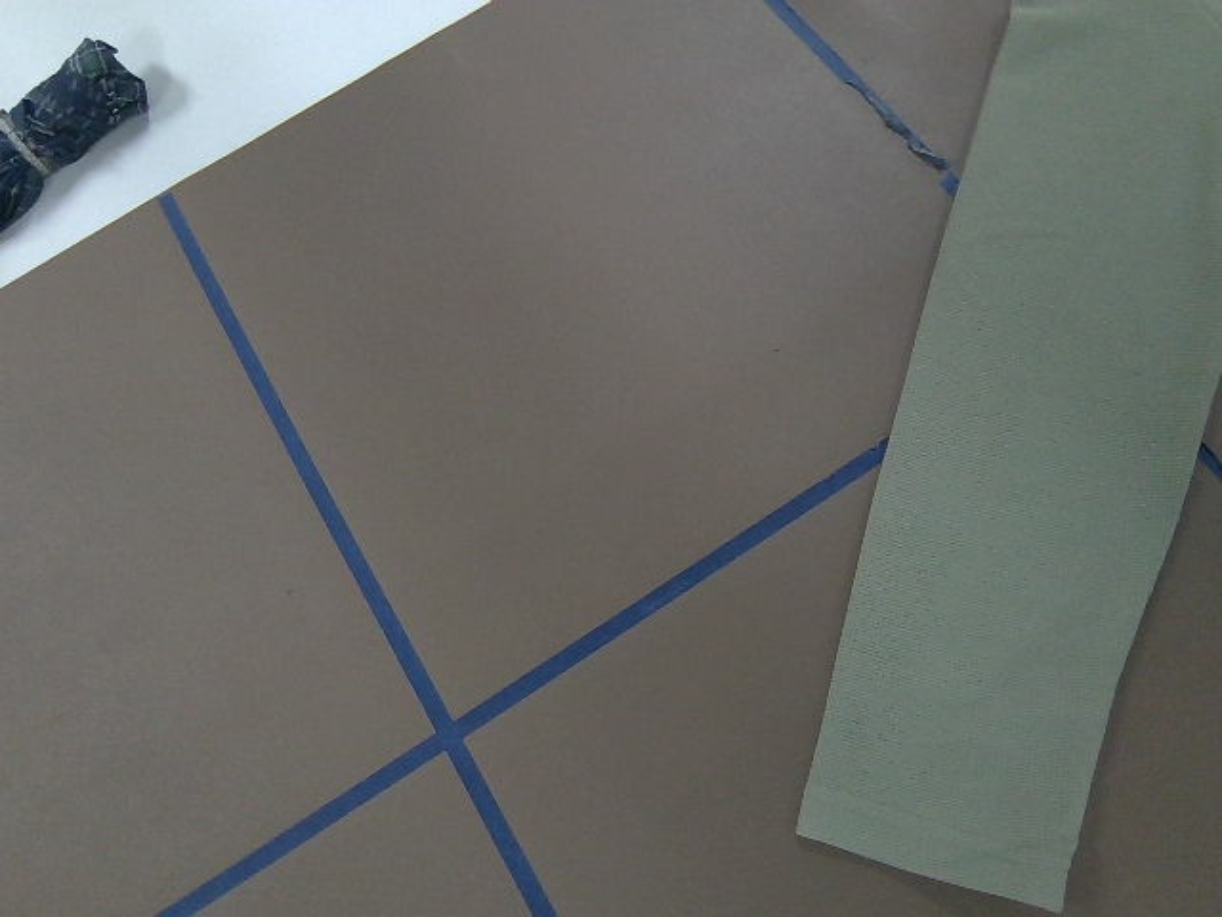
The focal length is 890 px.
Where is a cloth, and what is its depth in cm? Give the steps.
Pixel: (90, 96)
Endpoints: (23, 98), (74, 159)
Size in pixels = √((74 - 23)² + (159 - 98)²) = 80 px
Real size ≈ 6.2 cm
Depth = focal length · real size / size in pixels = 890 · 6.2 / 80 = 69.0 cm
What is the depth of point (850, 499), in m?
0.46
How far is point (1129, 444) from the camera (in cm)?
45.4
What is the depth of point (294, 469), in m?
0.50
